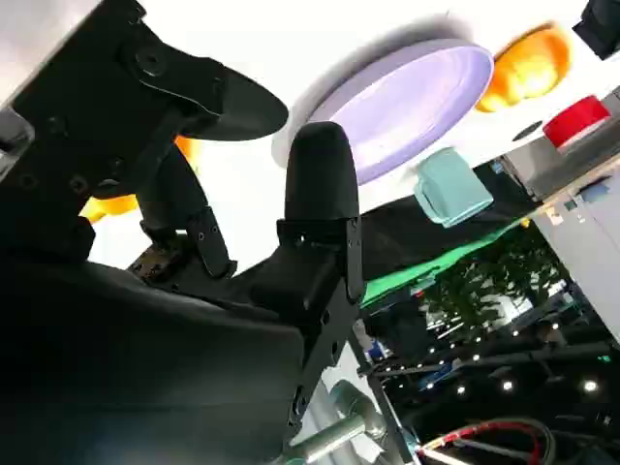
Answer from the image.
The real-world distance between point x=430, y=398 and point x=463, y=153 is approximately 407.3 centimeters.
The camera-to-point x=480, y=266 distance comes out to 373.6 centimeters.
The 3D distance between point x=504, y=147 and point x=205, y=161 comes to 61.5 centimeters.
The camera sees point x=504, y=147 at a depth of 69.6 centimeters.
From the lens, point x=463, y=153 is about 60.5 centimeters away.
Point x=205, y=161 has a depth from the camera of 27.4 centimeters.
